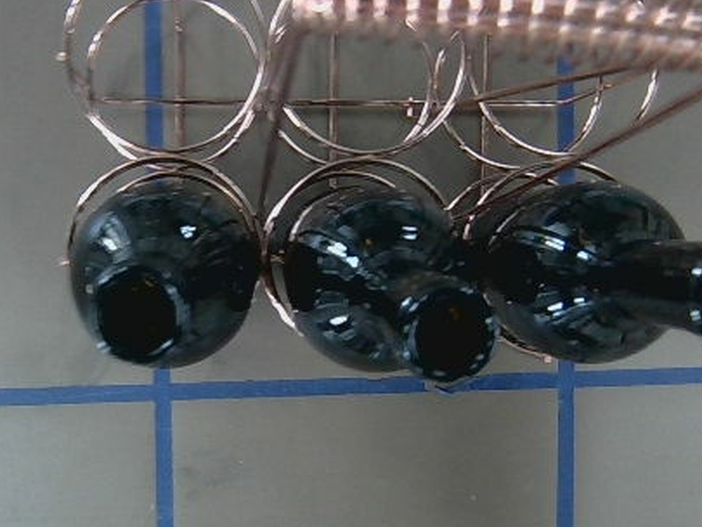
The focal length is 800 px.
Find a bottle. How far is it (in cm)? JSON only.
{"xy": [593, 269], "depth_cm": 29.3}
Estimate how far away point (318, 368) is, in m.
0.469
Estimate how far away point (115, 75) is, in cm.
45.3
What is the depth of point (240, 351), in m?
0.467
